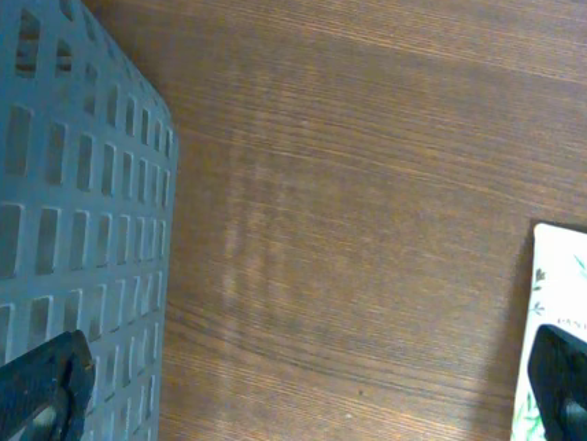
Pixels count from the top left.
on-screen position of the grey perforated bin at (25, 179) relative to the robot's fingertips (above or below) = above
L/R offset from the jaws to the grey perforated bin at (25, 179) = 4.2 inches left
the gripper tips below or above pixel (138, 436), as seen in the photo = above
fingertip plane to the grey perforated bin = 3.1 inches
